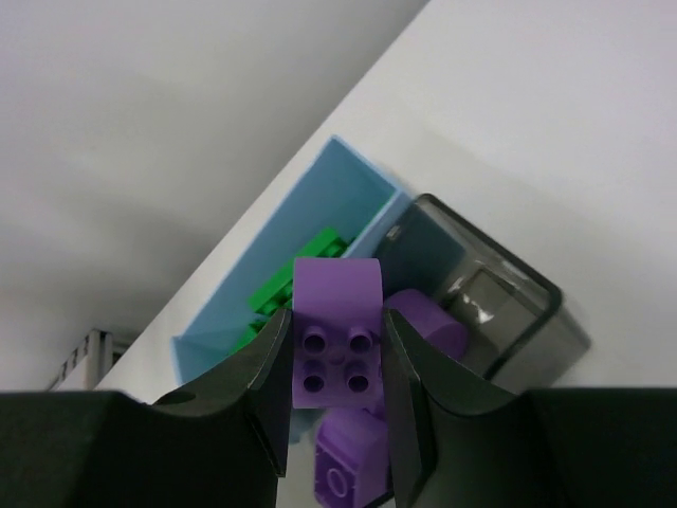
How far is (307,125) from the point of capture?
48.9 centimetres

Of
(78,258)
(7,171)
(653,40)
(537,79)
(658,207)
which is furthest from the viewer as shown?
(78,258)

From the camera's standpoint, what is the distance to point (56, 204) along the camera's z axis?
451 millimetres

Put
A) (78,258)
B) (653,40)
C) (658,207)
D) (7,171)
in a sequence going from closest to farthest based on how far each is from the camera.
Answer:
1. (658,207)
2. (653,40)
3. (7,171)
4. (78,258)

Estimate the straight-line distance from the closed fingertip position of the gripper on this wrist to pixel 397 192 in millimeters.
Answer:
70

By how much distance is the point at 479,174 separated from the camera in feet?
0.83

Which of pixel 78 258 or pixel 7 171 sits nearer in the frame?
pixel 7 171

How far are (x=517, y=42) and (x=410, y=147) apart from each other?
0.315ft

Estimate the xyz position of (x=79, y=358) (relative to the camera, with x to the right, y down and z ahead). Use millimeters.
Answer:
(-363, 135, 562)

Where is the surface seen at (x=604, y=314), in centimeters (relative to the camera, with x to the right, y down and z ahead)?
(11.3, 2.4, 18.1)

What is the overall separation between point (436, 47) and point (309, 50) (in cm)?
16.4

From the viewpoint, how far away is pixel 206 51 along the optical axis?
40.5 cm

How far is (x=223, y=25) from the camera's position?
1.299 ft

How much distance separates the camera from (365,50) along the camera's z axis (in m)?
0.46

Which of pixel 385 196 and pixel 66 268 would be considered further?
pixel 66 268

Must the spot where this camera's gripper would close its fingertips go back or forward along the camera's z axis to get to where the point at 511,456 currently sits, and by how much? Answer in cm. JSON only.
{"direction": "back", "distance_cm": 11.6}

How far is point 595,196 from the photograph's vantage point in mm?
203

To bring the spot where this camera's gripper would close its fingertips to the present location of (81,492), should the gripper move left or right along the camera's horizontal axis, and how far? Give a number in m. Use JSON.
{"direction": "left", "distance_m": 0.016}

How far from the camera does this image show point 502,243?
8.89 inches

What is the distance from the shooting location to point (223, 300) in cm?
26.5

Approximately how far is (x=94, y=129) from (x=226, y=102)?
135 millimetres

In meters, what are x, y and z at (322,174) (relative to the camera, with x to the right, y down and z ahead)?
(-0.014, -0.050, 0.246)

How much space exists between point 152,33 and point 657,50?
0.39m

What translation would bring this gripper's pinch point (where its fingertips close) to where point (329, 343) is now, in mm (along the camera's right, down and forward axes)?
(-3, 9, 1)

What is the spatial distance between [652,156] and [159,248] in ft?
1.68

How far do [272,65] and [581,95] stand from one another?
0.31 m
